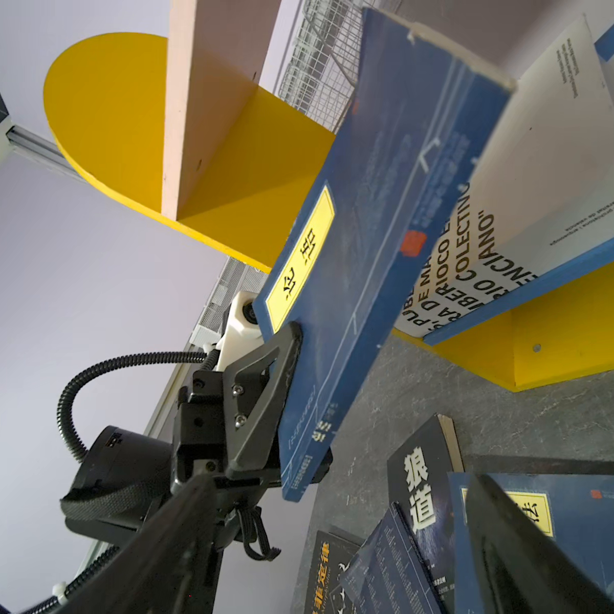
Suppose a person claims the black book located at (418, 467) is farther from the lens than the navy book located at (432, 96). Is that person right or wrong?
right

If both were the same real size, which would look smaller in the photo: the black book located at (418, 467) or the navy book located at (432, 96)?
the black book

